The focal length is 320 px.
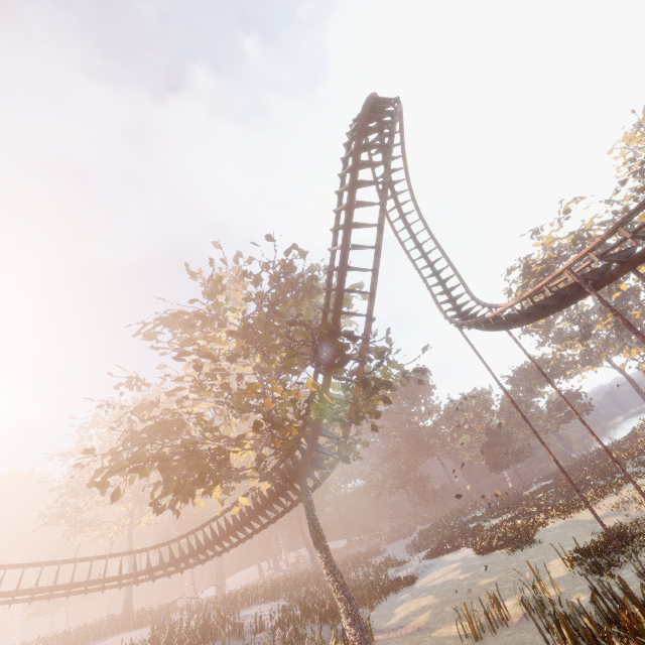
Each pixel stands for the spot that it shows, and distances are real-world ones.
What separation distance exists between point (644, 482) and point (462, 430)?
39.5m

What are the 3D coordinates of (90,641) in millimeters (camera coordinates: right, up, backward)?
(-20912, -28714, -29031)

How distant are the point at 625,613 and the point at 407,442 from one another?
53.8 meters

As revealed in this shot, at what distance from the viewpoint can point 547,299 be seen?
40.4ft

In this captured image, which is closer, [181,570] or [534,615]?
[534,615]

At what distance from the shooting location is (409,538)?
52188mm

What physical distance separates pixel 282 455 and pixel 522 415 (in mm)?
11814

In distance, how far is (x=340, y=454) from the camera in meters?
14.5

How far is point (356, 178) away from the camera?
42.7 feet

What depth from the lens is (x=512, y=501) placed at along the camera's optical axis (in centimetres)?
4072

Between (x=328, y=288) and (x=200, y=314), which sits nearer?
(x=328, y=288)

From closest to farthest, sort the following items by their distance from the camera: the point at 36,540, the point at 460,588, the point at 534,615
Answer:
the point at 534,615 → the point at 460,588 → the point at 36,540

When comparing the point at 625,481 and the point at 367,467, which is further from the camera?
the point at 367,467

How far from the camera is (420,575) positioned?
2417 cm

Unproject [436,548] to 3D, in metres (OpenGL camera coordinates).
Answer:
(11.02, -21.79, -31.06)

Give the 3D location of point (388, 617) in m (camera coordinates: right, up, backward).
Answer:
(3.65, -16.31, -17.84)

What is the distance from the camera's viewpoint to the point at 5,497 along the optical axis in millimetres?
60344

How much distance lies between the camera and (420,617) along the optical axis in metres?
15.9

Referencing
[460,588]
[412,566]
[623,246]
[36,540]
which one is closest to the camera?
[460,588]

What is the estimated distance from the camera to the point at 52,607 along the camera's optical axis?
47.4 metres

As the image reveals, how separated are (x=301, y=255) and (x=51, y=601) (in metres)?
65.0

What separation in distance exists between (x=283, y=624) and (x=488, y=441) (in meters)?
44.3

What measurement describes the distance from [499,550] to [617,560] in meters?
11.2
